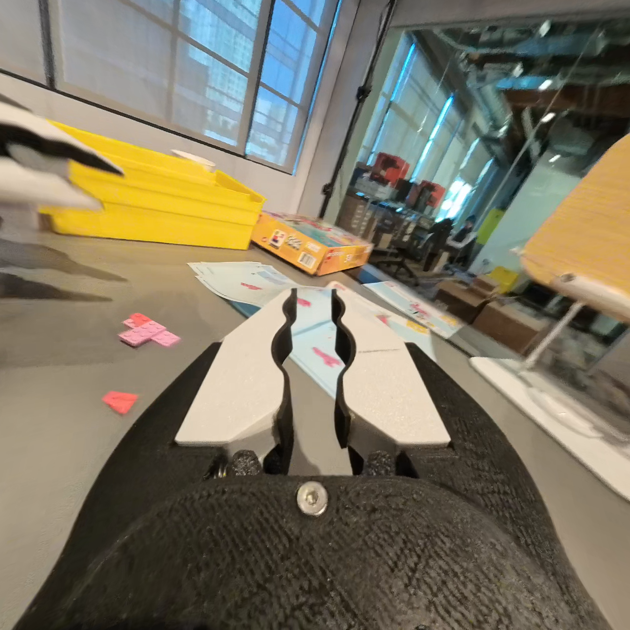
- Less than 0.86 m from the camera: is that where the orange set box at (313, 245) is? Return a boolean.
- true
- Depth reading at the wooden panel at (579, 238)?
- 0.36 m
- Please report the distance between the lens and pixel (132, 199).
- 0.35 m
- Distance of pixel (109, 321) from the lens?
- 0.24 m
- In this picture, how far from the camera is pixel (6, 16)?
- 1.60 m
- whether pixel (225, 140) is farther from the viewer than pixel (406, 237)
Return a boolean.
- false
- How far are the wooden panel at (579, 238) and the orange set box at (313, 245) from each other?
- 0.39 m
